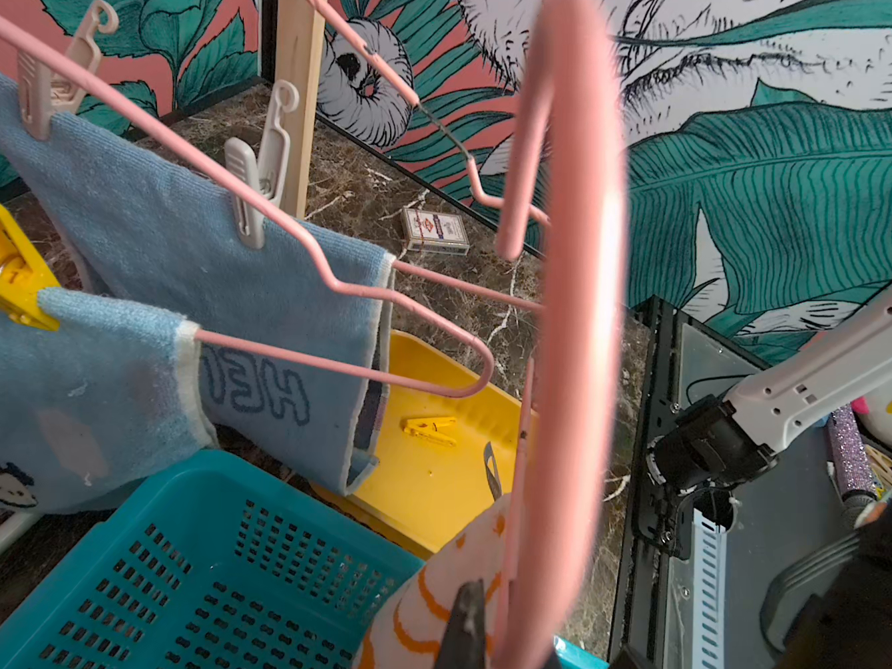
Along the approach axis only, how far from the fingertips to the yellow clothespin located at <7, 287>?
8.4 cm
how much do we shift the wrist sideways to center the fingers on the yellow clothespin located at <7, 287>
left by 16.5 cm
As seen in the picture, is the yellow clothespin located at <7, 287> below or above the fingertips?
above
